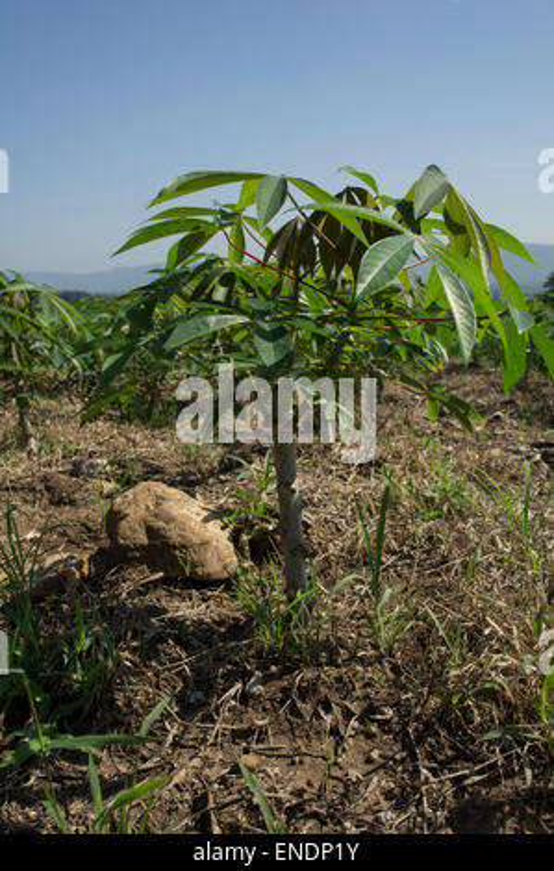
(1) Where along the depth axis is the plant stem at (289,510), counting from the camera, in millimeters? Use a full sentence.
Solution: Along the camera's viewing axis, the plant stem at (289,510) is 724 mm out.
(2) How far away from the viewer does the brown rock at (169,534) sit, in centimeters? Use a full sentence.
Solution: The brown rock at (169,534) is at a depth of 85.2 cm.
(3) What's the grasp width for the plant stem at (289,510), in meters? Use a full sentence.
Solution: The plant stem at (289,510) has a width of 0.022 m.
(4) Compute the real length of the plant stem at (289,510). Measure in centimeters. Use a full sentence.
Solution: Based on the photo, the length of the plant stem at (289,510) is estimated at 22.6 cm.
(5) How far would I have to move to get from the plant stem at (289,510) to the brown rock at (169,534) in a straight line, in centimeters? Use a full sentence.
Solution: Between the plant stem at (289,510) and the brown rock at (169,534), the distance is 20.2 cm.
